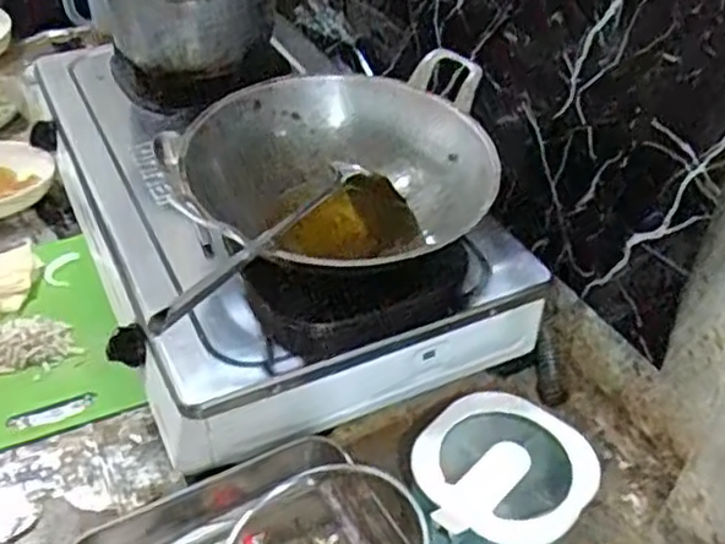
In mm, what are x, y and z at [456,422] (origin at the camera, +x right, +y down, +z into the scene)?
(81, 130, 694)

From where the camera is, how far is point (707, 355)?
685 mm

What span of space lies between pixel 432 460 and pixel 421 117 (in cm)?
35.9

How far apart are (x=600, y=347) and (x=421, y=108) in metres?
0.30

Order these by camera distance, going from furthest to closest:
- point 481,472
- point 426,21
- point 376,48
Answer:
point 376,48 > point 426,21 > point 481,472

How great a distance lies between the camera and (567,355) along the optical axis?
0.85 meters

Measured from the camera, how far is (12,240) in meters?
1.01

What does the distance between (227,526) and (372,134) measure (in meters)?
0.42

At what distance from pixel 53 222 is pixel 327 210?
18.07 inches

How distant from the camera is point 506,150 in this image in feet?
2.74

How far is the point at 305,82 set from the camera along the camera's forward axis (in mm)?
827

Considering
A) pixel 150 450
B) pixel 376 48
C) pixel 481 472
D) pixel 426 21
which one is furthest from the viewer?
pixel 376 48

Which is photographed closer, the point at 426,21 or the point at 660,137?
the point at 660,137

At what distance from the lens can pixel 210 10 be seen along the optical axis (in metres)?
0.98

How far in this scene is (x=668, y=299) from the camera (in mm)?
707

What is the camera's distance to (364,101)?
2.749 feet

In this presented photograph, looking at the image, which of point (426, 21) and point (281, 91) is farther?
point (426, 21)

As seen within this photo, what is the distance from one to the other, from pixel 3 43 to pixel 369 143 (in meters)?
0.91

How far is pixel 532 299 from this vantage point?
0.76 metres

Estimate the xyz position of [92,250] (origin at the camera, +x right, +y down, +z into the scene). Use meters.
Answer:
(-0.330, -0.026, 0.964)

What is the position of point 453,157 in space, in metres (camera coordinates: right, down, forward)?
(0.091, -0.114, 0.798)

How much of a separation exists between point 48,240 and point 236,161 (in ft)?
1.20

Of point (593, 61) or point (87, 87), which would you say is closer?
point (593, 61)
